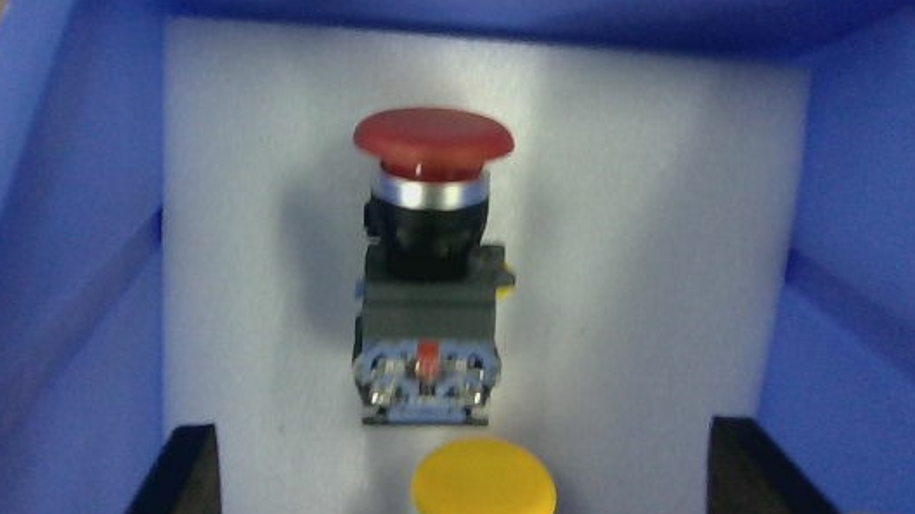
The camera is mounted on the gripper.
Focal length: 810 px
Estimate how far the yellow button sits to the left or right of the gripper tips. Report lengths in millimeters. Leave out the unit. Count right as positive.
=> +10
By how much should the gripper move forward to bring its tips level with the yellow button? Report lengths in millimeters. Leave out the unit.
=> 52
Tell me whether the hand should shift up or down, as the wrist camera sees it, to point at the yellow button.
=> down
